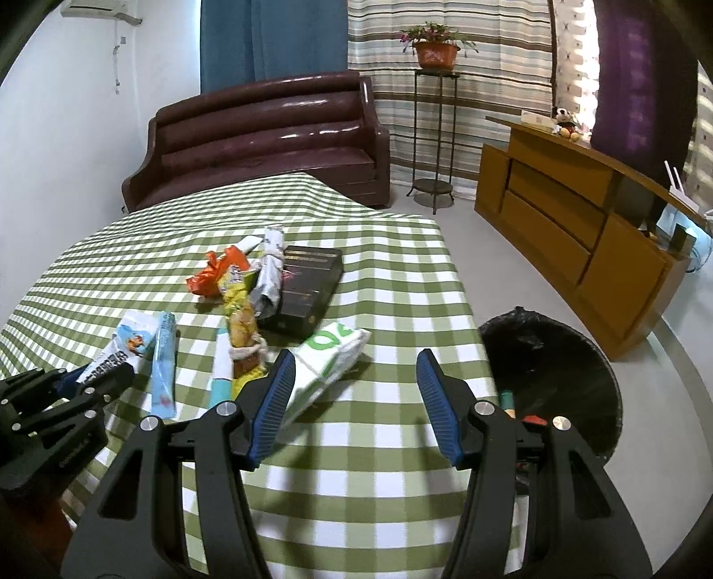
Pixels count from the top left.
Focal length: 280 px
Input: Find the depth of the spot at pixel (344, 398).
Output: About 15.0 cm.
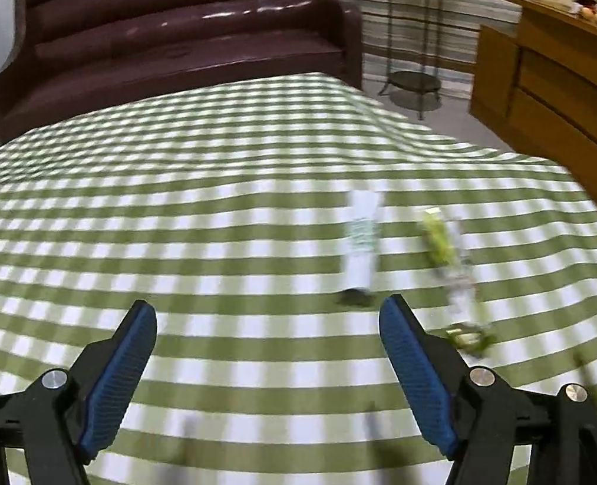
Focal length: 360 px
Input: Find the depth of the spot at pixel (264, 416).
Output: About 15.4 cm.
